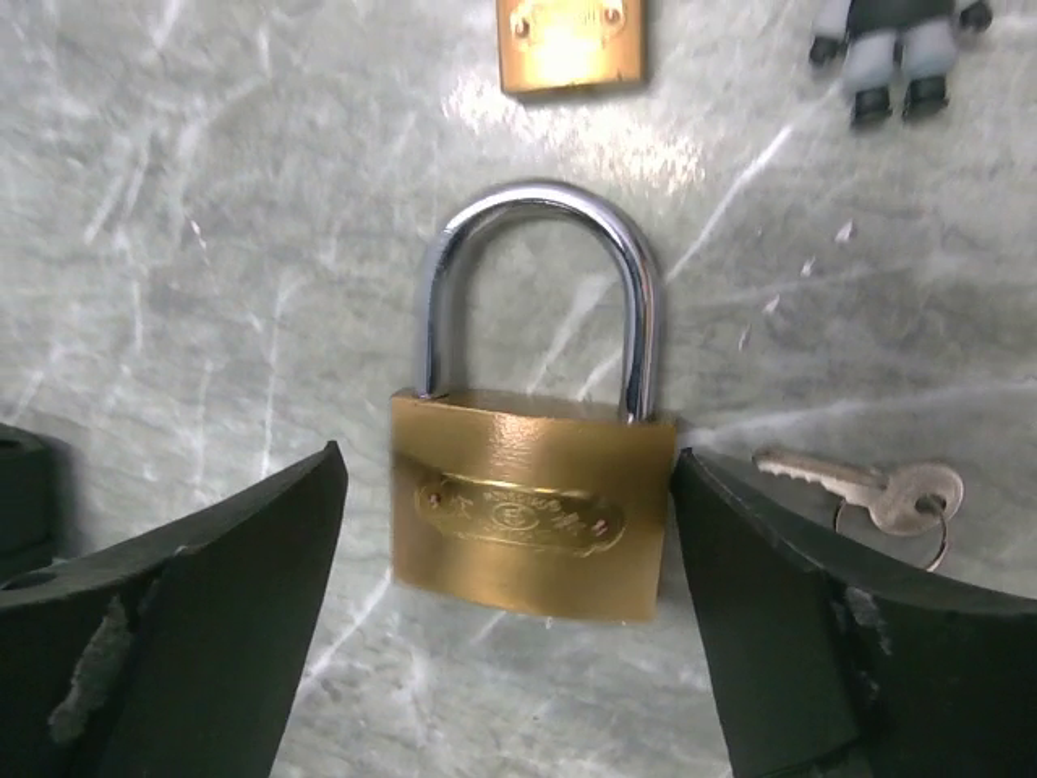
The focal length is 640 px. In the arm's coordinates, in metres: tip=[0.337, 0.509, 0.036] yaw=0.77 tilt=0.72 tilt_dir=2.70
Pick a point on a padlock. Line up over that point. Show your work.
Padlock: pixel (530, 503)
Spot straight below the gripper: (507, 464)
Gap right in the image ~ 0.008 m
Gap up in the image ~ -0.006 m
Image right, in the arm's axes = (cos(yaw), sin(yaw)) = (cos(0.77), sin(0.77)) = (0.718, 0.696)
Image up, in the arm's axes = (-sin(yaw), cos(yaw)) = (-0.696, 0.718)
Move = gap right * image right + gap up * image up = 0.008 * (0.718, 0.696) + (-0.006) * (-0.696, 0.718) = (0.010, 0.001) m
Target = tip + move = (0.337, 0.509) + (0.010, 0.001) = (0.347, 0.510) m
Distance to move = sqrt(0.010**2 + 0.001**2) = 0.010 m
Lined up before moving (within 0.02 m)? 0.010 < 0.02, so yes
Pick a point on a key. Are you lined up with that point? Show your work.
Key: pixel (904, 501)
Spot straight below the gripper: (507, 464)
Gap right in the image ~ 0.087 m
Gap up in the image ~ -0.005 m
Image right, in the arm's axes = (cos(yaw), sin(yaw)) = (cos(0.77), sin(0.77)) = (0.718, 0.696)
Image up, in the arm's axes = (-sin(yaw), cos(yaw)) = (-0.696, 0.718)
Move = gap right * image right + gap up * image up = 0.087 * (0.718, 0.696) + (-0.005) * (-0.696, 0.718) = (0.066, 0.057) m
Target = tip + move = (0.337, 0.509) + (0.066, 0.057) = (0.403, 0.566) m
Distance to move = sqrt(0.066**2 + 0.057**2) = 0.087 m
Lined up (within 0.02 m)? 0.087 >= 0.02, so no
